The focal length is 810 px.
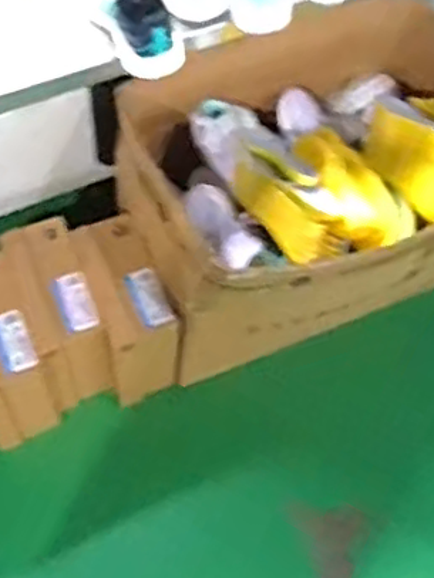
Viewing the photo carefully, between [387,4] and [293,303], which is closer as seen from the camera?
[293,303]

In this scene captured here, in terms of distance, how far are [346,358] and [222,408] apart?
0.905 feet

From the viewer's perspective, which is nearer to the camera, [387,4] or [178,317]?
[178,317]

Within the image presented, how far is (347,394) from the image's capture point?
1685mm

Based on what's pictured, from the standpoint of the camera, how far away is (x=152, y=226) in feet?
4.665

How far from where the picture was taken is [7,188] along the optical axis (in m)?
1.506

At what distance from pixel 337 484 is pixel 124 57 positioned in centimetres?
97.1

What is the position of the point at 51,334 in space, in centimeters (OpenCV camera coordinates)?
(-28.3, 7.5, 140.5)

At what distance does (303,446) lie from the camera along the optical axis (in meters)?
1.655

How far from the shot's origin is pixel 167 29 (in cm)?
102.3

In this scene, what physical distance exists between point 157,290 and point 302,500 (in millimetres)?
533

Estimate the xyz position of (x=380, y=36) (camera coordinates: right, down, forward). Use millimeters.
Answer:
(337, -519, 1612)

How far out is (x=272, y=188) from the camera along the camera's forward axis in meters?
1.318

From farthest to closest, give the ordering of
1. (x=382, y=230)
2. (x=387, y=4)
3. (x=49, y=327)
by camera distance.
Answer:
(x=387, y=4)
(x=49, y=327)
(x=382, y=230)

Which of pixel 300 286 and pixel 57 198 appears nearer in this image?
pixel 300 286

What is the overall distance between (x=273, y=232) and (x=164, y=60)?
37.5 centimetres

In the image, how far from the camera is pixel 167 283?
4.584ft

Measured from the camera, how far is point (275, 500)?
162.8cm

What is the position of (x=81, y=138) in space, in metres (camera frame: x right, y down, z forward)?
(-0.252, -0.281, 1.483)

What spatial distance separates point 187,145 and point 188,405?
0.510 meters

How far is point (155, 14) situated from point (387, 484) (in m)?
1.049

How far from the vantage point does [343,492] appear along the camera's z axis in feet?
5.375

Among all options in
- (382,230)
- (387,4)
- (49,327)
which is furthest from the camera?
(387,4)
